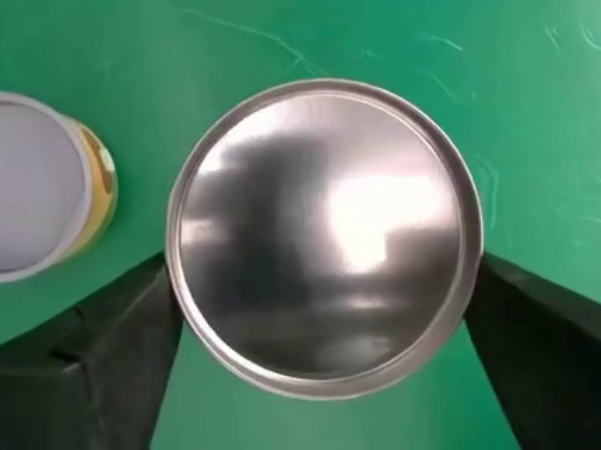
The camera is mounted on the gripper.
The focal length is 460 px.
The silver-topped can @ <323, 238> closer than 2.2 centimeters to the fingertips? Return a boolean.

True

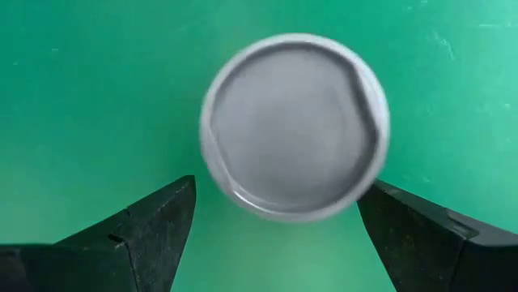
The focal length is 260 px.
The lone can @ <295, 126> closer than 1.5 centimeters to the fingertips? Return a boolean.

False

